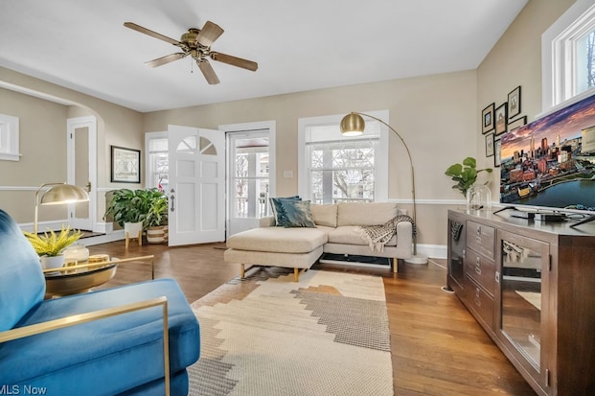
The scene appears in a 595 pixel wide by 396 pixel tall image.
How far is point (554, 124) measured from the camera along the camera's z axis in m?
1.38

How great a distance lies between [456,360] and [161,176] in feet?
18.2

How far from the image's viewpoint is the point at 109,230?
466cm

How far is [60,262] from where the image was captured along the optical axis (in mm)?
1394

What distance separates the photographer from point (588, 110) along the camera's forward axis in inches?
46.3

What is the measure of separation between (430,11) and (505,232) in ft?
6.93

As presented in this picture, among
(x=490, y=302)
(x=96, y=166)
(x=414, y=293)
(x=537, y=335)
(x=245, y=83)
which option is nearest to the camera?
(x=537, y=335)

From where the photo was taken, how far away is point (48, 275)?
4.44 feet

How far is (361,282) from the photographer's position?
255 cm

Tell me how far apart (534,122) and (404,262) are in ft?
7.14

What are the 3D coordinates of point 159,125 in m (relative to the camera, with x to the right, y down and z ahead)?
(-2.86, -1.52, 5.07)

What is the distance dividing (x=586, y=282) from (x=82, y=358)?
1798 millimetres

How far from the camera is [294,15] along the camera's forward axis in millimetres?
2295

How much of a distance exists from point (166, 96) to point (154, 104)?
0.66 m

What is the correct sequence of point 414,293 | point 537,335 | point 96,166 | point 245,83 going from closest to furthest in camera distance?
1. point 537,335
2. point 414,293
3. point 245,83
4. point 96,166

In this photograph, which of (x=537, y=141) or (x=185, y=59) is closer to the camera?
(x=537, y=141)

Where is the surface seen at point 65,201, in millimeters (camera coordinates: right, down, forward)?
(-1459, 24, 1543)

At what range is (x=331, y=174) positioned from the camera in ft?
13.1

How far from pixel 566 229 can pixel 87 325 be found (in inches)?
77.6

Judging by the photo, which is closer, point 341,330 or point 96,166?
point 341,330

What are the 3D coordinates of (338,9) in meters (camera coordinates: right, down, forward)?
(0.38, -1.72, 2.20)

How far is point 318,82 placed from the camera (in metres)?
3.74

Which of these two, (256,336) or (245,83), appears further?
(245,83)
